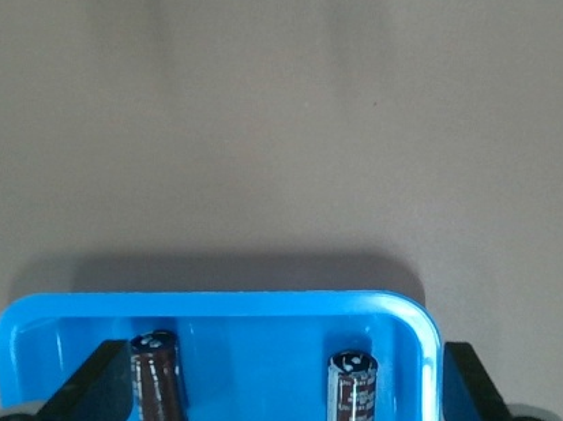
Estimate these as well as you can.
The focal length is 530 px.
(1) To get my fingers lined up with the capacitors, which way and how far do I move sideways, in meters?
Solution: Maybe 0.030m to the right.
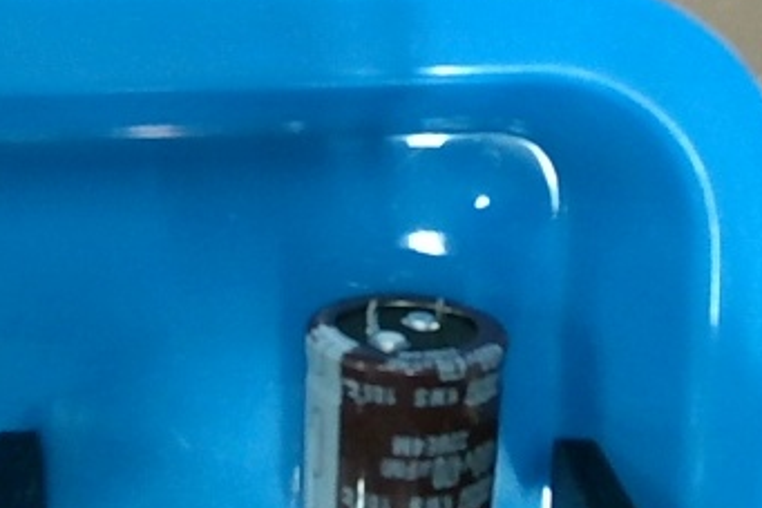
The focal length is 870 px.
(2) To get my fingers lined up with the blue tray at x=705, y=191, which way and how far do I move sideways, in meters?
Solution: Maybe 0.055m to the right.
